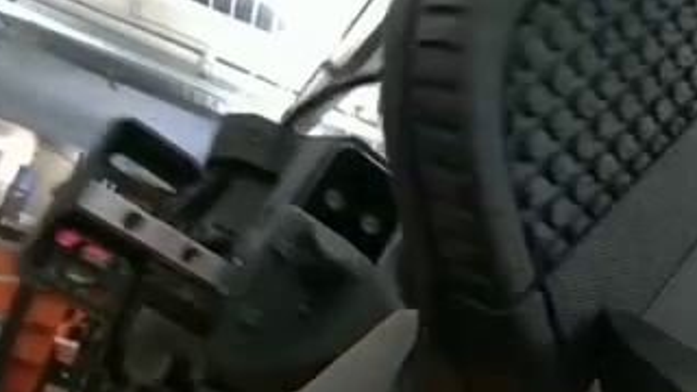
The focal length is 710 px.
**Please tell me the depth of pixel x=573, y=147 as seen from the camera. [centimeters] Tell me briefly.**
From the viewpoint of this photo, pixel x=573, y=147 is 9.7 centimeters away.

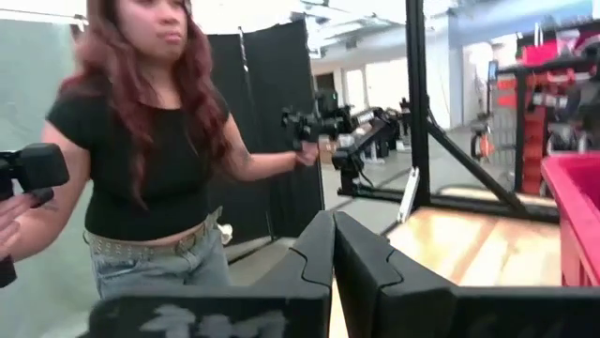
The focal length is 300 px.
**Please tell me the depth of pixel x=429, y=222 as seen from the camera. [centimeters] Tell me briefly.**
From the viewpoint of this photo, pixel x=429, y=222 is 72.5 centimeters away.

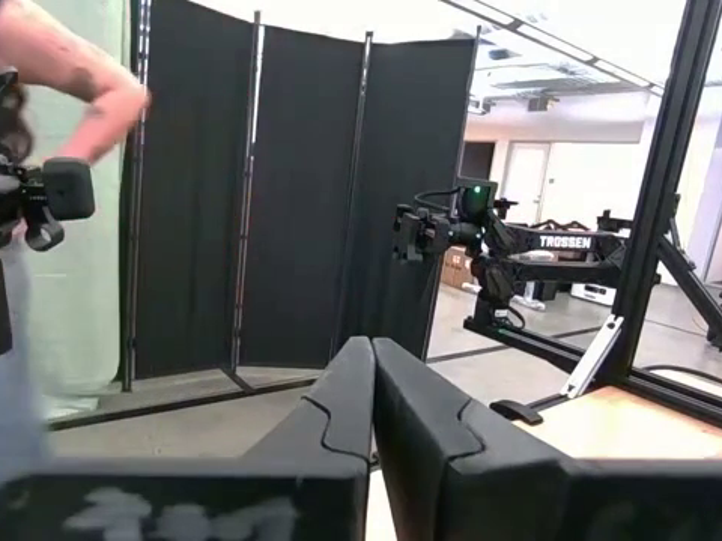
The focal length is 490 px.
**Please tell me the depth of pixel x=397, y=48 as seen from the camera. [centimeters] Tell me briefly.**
From the viewpoint of this photo, pixel x=397, y=48 is 236.9 centimeters away.

